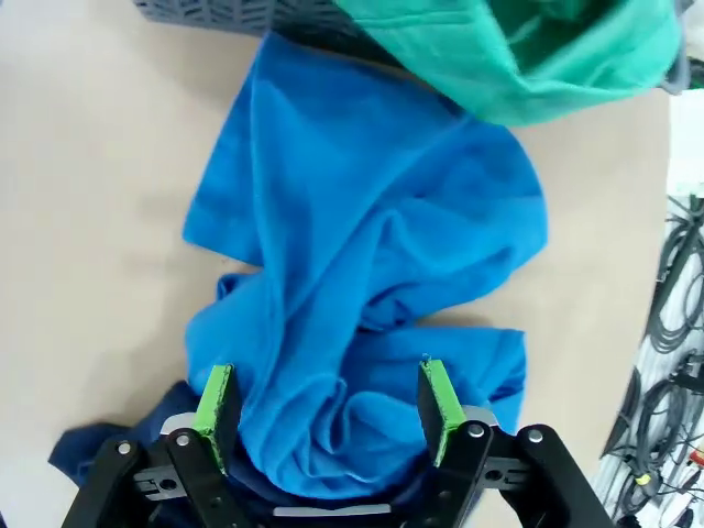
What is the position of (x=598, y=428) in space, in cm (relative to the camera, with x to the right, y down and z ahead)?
(25.4, 16.8, 32.9)

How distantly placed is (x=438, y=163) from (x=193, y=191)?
134 mm

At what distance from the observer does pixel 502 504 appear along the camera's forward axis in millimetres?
308

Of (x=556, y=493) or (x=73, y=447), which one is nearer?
(x=556, y=493)

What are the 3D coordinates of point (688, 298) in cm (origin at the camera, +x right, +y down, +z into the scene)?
(62.6, 6.3, 54.8)

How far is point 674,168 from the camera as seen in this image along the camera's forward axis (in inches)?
17.17

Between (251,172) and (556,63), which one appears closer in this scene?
(556,63)

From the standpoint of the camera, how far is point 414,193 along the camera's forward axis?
187 mm

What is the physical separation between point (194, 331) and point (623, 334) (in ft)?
1.19

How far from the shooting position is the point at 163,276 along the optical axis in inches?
8.33

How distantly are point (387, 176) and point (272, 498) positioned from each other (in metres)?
0.16

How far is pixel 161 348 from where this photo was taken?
21.7 cm

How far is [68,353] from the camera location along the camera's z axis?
202mm

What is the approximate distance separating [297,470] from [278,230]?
10.7 centimetres

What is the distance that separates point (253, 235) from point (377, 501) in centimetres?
15.9

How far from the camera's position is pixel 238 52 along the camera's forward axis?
20.2 centimetres

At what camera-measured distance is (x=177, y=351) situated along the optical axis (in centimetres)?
22.0

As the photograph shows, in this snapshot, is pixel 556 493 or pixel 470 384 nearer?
pixel 556 493

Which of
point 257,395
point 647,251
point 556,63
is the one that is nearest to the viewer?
point 556,63

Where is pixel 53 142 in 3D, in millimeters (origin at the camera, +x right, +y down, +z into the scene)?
(-178, -73, 181)

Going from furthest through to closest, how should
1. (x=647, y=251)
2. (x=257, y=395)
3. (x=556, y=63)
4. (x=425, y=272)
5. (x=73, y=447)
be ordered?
1. (x=647, y=251)
2. (x=73, y=447)
3. (x=425, y=272)
4. (x=257, y=395)
5. (x=556, y=63)

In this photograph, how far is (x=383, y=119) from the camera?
172mm

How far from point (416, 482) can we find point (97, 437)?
0.20 metres
